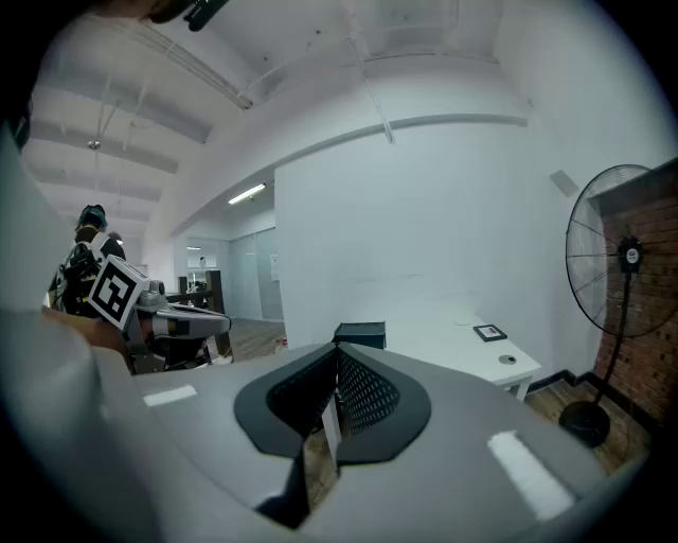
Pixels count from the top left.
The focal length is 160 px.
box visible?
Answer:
yes
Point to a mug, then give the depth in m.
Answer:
The camera can't see the mug from here.
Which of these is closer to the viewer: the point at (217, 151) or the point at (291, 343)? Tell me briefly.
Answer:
I'd say the point at (291, 343).
